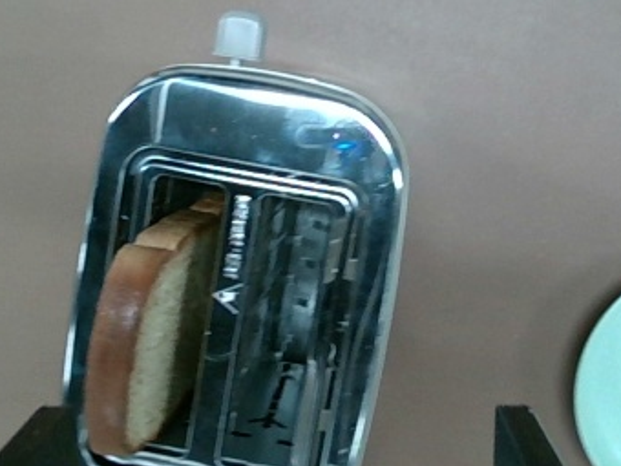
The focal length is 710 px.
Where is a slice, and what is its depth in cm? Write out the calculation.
Location: (154, 298)
Endpoints: (128, 452), (166, 216)
Size in the image = √((166 - 128)² + (452 - 216)²) = 239 px
True size ≈ 10.8 cm
Distance from the camera = focal length · true size / size in the image = 710 · 10.8 / 239 = 32.1 cm
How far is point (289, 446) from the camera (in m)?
0.354
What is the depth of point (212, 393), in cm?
34.8
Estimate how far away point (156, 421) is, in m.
0.344
